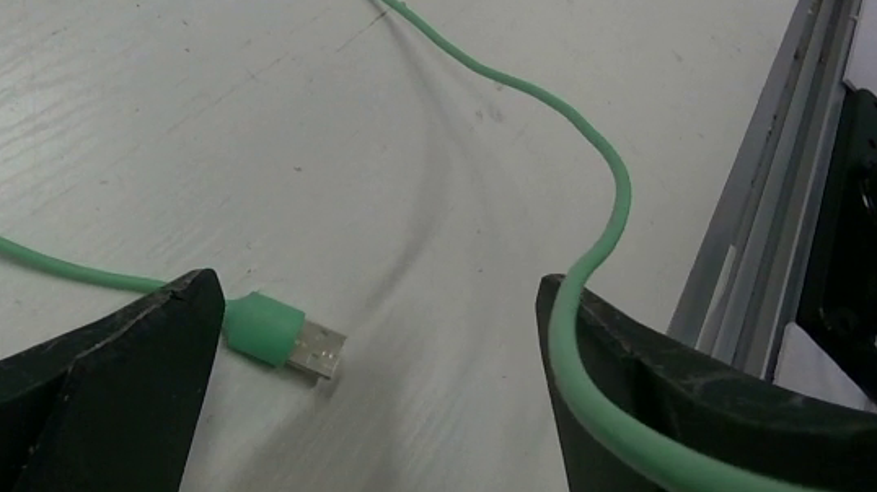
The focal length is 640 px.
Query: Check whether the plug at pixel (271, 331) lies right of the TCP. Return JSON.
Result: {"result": false}
